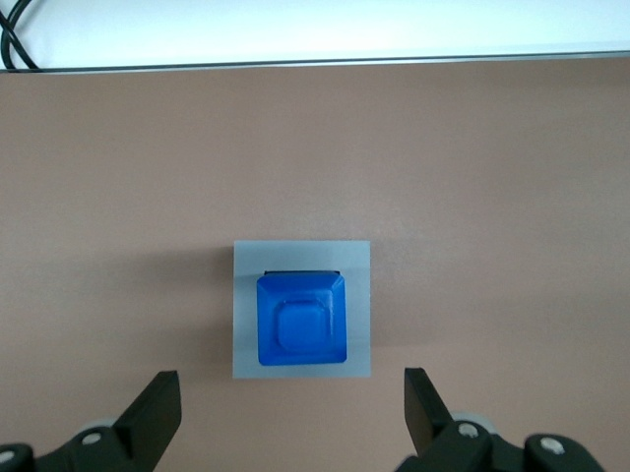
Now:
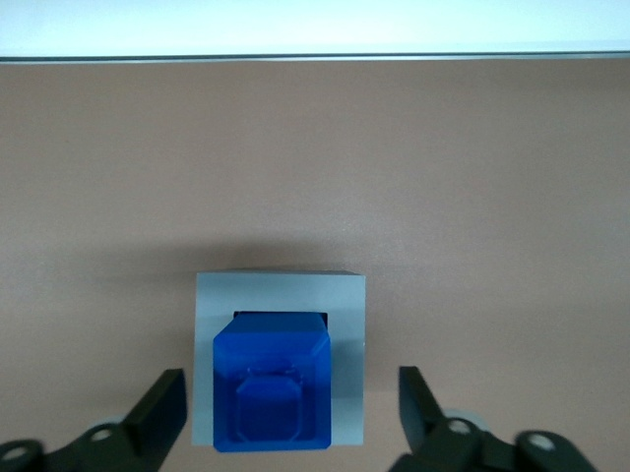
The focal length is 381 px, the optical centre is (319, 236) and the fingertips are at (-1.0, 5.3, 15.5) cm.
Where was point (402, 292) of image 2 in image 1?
[400, 262]
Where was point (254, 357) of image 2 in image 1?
[288, 292]
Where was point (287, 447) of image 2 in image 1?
[314, 361]
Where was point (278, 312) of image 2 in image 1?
[300, 271]
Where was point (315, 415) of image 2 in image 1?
[334, 334]
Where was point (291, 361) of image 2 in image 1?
[315, 294]
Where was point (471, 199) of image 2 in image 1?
[458, 181]
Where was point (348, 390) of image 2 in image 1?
[359, 335]
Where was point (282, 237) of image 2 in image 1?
[298, 216]
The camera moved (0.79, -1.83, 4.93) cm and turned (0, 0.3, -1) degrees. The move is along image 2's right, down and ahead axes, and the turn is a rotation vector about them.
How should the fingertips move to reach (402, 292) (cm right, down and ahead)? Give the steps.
In image 1: (400, 262)
Lens distortion: small
Corrected for the turn = (400, 262) rotated by (0, -0.3, 1) degrees = (397, 263)
Parallax in y = 263 - 292 = -29 px
Pixels from centre = 263 - 236 = 27 px
Depth = (focal length × move down - pixels from centre × move ahead) / parallax = (381 × (-1.83) - 27 × 4.93) / (-29) = (-697.23 - 133.11) / (-29) = -830.34 / (-29) = 28.6 cm
Right of the camera = (x - centre x) × depth / focal length = (402 - 319) × 28.6 / 381 = 6.2 cm
Down from the camera = (y - centre y) × depth / focal length = (292 - 236) × 28.6 / 381 = 4.2 cm
From the fingertips = (right, down, depth) - fingertips = (6.2, 4.2, 28.6) - (-1.0, 5.3, 15.5) = (7.2, -1.1, 13.1) cm
Between the fingers? no
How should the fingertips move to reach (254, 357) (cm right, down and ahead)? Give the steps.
In image 1: (288, 292)
Lens distortion: small
Corrected for the turn = (288, 292) rotated by (0, -0.3, 1) degrees = (285, 291)
Parallax in y = 291 - 357 = -66 px
Pixels from centre = 291 - 236 = 55 px
Depth = (focal length × move down - pixels from centre × move ahead) / parallax = (381 × (-1.83) - 55 × 4.93) / (-66) = (-697.23 - 271.15) / (-66) = -968.38 / (-66) = 14.7 cm
Right of the camera = (x - centre x) × depth / focal length = (254 - 319) × 14.7 / 381 = -2.5 cm
Down from the camera = (y - centre y) × depth / focal length = (357 - 236) × 14.7 / 381 = 4.7 cm
From the fingertips = (right, down, depth) - fingertips = (-2.5, 4.7, 14.7) - (-1.0, 5.3, 15.5) = (-1.5, -0.6, -0.8) cm
Between the fingers? yes
